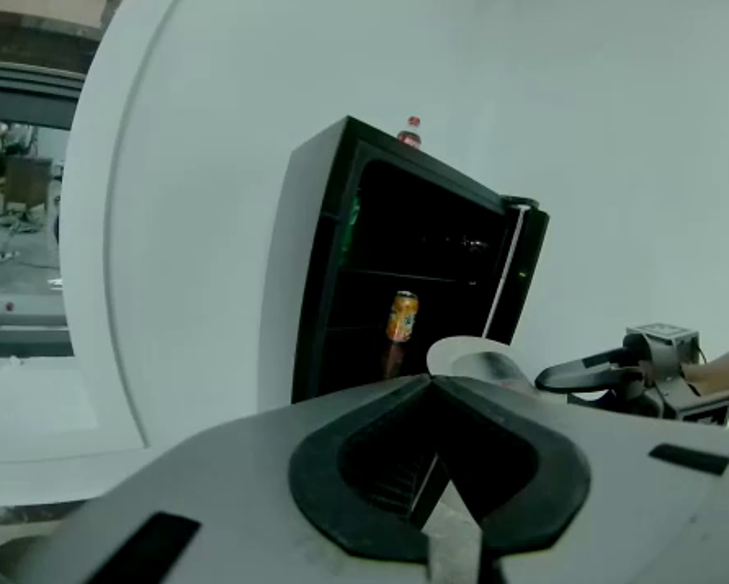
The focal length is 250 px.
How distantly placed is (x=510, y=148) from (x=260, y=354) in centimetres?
100.2

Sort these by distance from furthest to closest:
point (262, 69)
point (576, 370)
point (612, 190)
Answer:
point (612, 190) → point (262, 69) → point (576, 370)

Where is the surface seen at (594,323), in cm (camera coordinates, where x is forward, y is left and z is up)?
(54.3, -67.5, -11.8)

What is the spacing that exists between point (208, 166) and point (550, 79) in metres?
1.062

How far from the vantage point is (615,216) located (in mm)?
463

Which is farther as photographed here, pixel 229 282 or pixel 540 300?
pixel 540 300

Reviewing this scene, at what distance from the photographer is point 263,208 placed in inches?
19.91

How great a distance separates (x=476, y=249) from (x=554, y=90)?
736mm

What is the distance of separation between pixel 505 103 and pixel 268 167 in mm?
839

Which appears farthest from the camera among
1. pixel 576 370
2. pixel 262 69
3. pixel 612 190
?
pixel 612 190

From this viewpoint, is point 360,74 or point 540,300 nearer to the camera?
point 360,74

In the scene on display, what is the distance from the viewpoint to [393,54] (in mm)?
492

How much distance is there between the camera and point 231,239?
495mm

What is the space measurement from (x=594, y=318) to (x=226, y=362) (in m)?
1.013

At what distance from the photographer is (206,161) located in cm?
40.8

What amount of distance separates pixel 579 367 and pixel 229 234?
1.991ft

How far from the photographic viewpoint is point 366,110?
53.2cm

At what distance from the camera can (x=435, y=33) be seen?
0.510 metres

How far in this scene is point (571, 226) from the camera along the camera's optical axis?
1.849ft

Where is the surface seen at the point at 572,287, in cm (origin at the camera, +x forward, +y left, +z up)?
(58.1, -62.3, -0.2)

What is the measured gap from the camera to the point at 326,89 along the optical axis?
1.507 feet

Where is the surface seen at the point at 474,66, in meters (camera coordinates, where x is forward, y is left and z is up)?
(0.625, -0.363, 0.835)

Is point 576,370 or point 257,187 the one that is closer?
point 576,370
